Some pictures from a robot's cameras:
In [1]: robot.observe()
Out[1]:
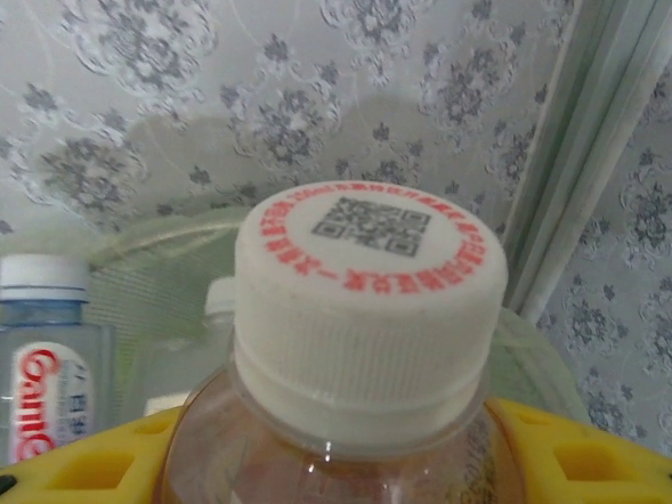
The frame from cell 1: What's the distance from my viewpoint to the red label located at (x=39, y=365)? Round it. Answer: 16 centimetres
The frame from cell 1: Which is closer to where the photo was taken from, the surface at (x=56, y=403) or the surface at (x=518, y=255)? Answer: the surface at (x=56, y=403)
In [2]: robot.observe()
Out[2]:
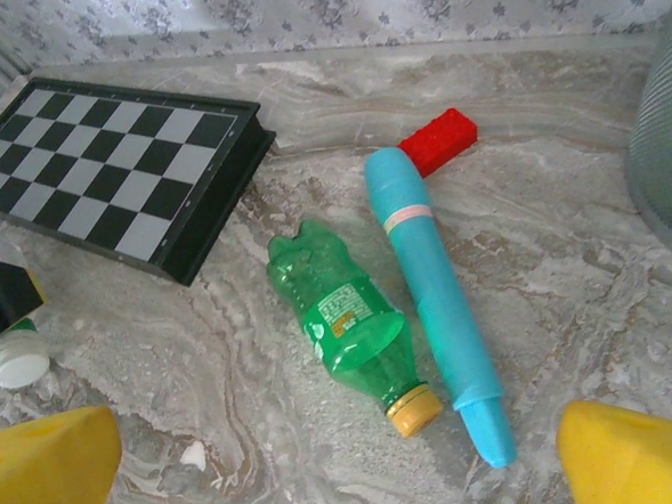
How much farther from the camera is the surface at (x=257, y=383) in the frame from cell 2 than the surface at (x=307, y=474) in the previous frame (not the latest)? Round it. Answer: 27 centimetres
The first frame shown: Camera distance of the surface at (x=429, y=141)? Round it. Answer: 30 centimetres
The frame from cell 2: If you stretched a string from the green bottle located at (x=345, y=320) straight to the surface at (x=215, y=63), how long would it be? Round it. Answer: 42 centimetres
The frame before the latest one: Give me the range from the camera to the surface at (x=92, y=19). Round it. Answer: 19 centimetres
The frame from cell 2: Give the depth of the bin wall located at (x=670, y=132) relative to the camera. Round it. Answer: 26 centimetres
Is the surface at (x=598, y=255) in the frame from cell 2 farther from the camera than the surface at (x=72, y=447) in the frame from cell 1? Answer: yes
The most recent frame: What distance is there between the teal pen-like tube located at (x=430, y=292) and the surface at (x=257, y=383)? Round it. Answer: 15 centimetres
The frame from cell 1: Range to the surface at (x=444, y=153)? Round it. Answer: 31 centimetres
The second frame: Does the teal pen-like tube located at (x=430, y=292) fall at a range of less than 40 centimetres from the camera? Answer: yes
